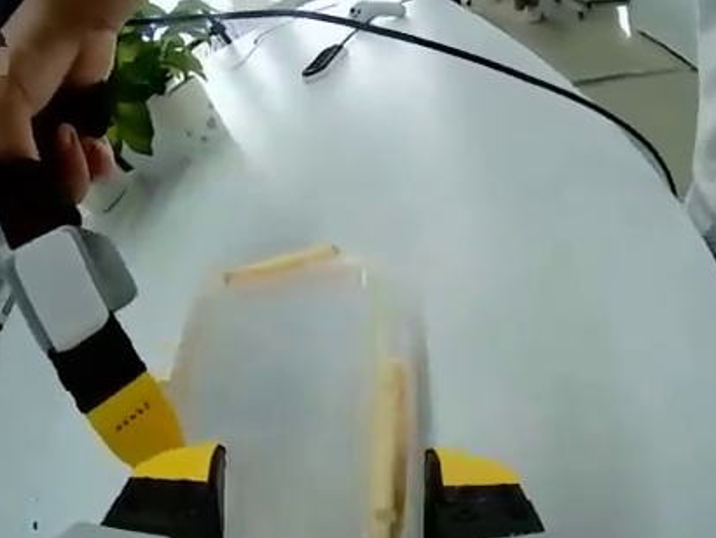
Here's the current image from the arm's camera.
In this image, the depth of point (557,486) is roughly 12.7 cm.
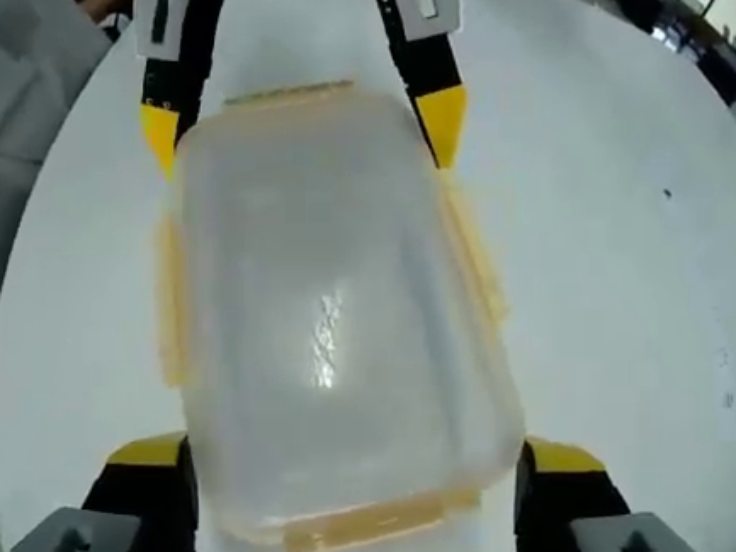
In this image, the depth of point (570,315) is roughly 19.8 cm.
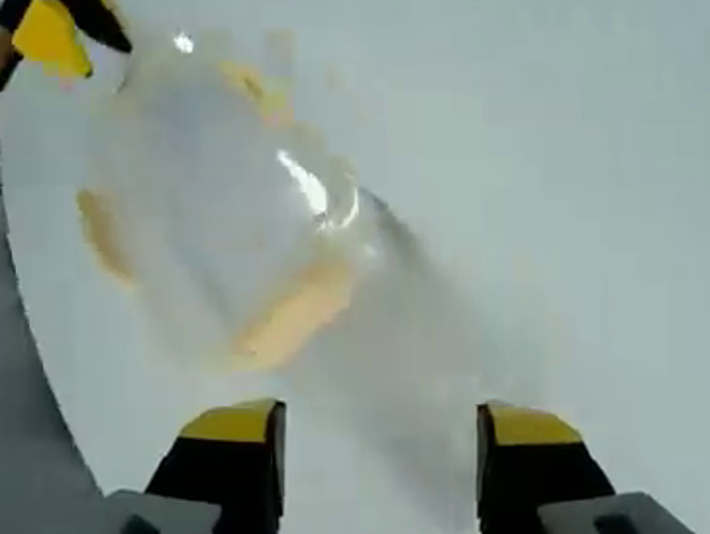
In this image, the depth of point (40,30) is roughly 13.1 cm.
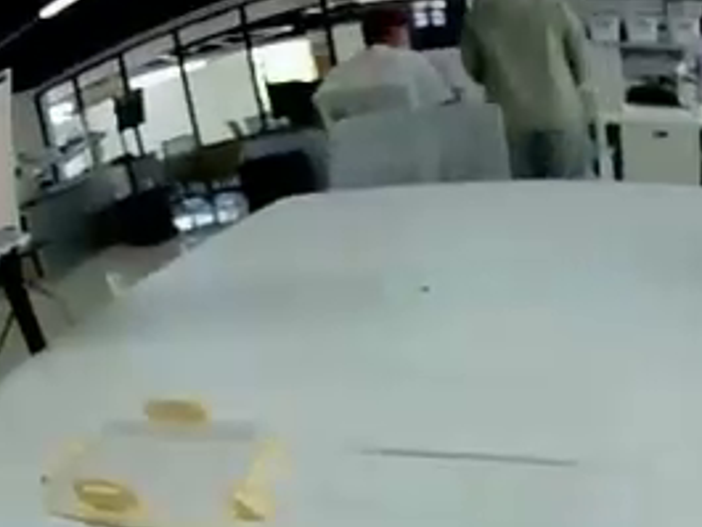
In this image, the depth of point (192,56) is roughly 564.0 cm.
